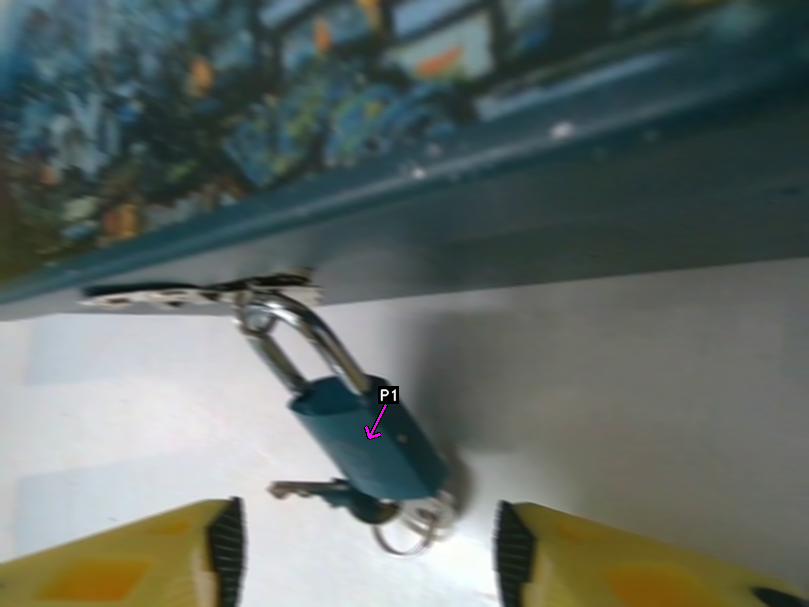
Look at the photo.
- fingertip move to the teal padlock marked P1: 0 mm to the left, 12 mm up and 10 mm forward
